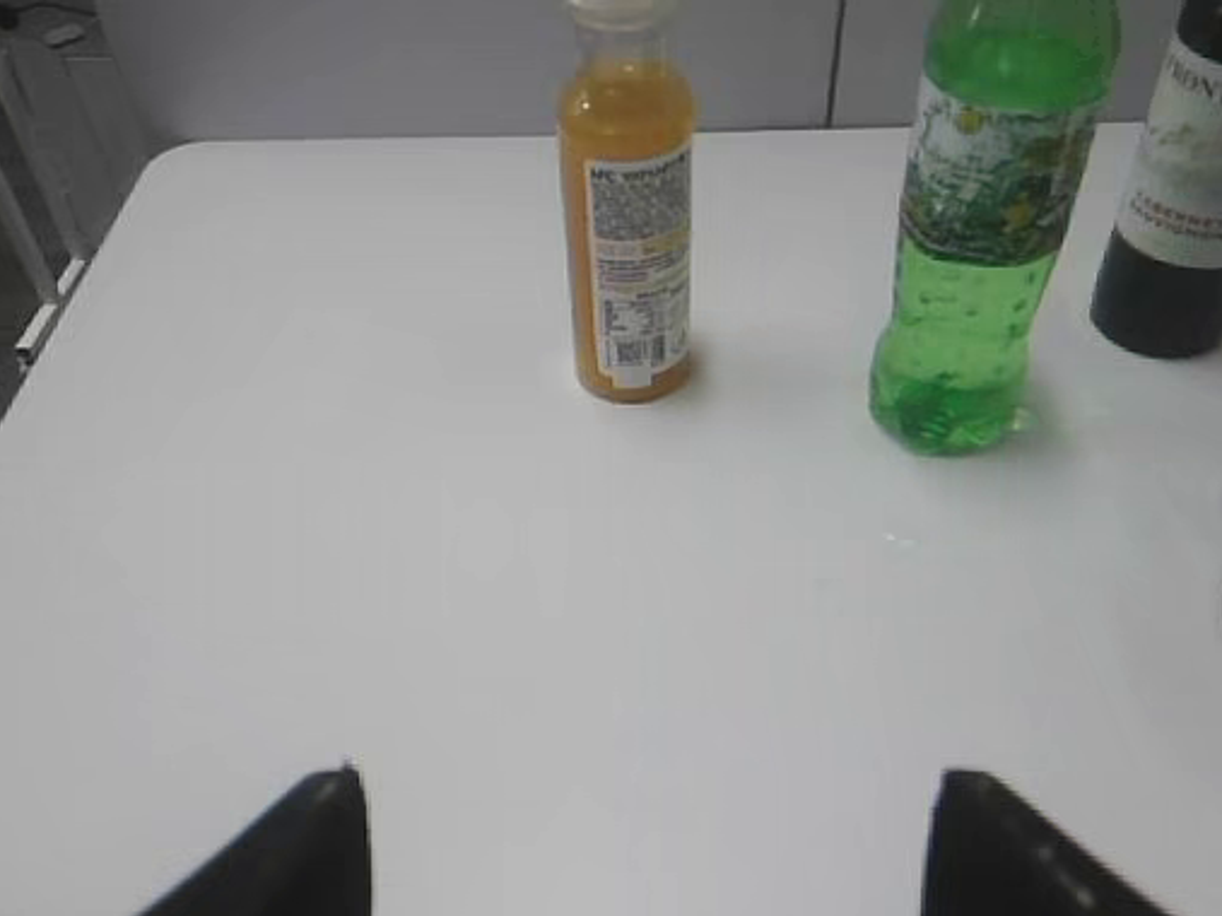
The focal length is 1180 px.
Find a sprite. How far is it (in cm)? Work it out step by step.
Position in the image: (1018, 71)
Opposite edges: (903, 206), (1064, 235)
Apparent size = √((1064 - 903)² + (235 - 206)²) = 164 px
Actual size ≈ 5.6 cm
Depth = focal length · actual size / apparent size = 1180 · 5.6 / 164 = 40.3 cm
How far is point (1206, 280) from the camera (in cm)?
49.0
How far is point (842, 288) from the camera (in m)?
0.58
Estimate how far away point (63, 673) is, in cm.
42.4
